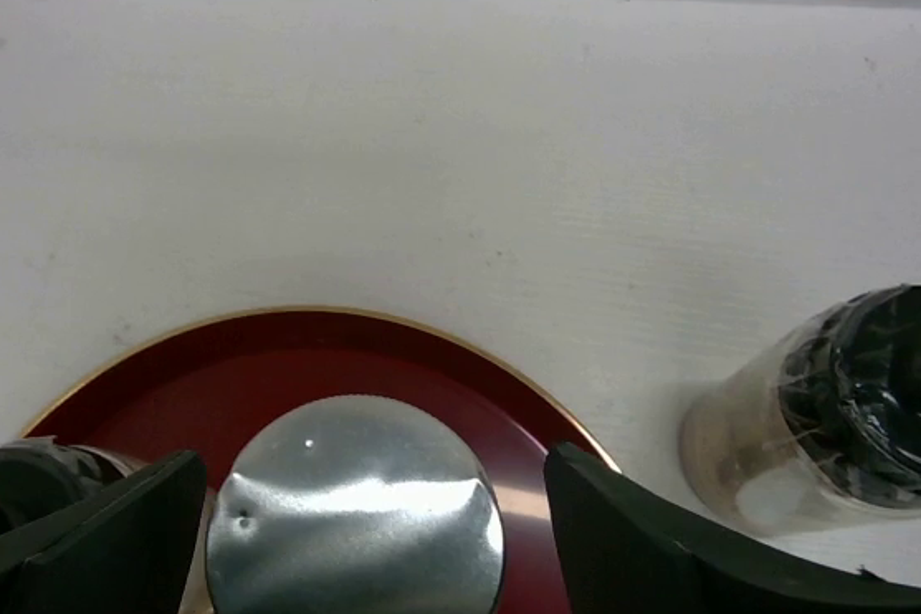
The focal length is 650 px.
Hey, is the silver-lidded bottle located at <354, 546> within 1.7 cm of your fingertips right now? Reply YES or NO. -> NO
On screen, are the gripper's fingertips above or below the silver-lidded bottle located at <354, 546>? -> above
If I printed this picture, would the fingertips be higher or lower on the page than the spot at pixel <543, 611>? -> higher
